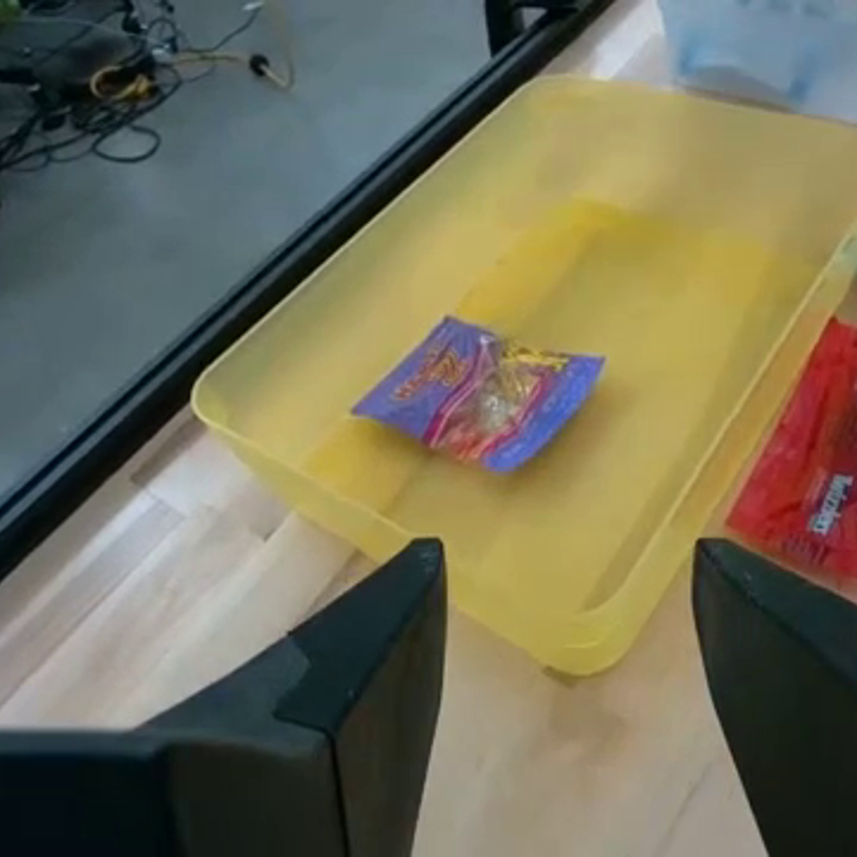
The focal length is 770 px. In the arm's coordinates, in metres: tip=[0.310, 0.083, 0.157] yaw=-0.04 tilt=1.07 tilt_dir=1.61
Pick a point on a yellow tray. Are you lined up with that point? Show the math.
Yellow tray: pixel (634, 227)
Where the gripper would land if lowered straight down: (615, 854)
Error right in the image ≈ 0.037 m
Error up in the image ≈ 0.295 m
Image right, in the arm's axes = (cos(yaw), sin(yaw)) = (cos(-0.04), sin(-0.04)) = (0.999, -0.040)
Image up, in the arm's axes = (-sin(yaw), cos(yaw)) = (0.040, 0.999)
Move = error right × image right + error up × image up = 0.037 × (0.999, -0.040) + 0.295 × (0.040, 0.999) = (0.049, 0.293) m
Goal = tip + move = (0.310, 0.083) + (0.049, 0.293) = (0.359, 0.376) m
Distance to move = √(0.049² + 0.293²) = 0.297 m
Lined up (within 0.02 m)? 0.297 ≥ 0.02, so no
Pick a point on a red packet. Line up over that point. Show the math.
Red packet: pixel (820, 503)
Where the gripper would land if lowered straight down: (615, 854)
Error right in the image ≈ 0.084 m
Error up in the image ≈ 0.108 m
Image right, in the arm's axes = (cos(yaw), sin(yaw)) = (cos(-0.04), sin(-0.04)) = (0.999, -0.040)
Image up, in the arm's axes = (-sin(yaw), cos(yaw)) = (0.040, 0.999)
Move = error right × image right + error up × image up = 0.084 × (0.999, -0.040) + 0.108 × (0.040, 0.999) = (0.088, 0.105) m
Goal = tip + move = (0.310, 0.083) + (0.088, 0.105) = (0.398, 0.188) m
Distance to move = √(0.088² + 0.105²) = 0.137 m
Lined up before moving (within 0.02 m)? 0.137 ≥ 0.02, so no
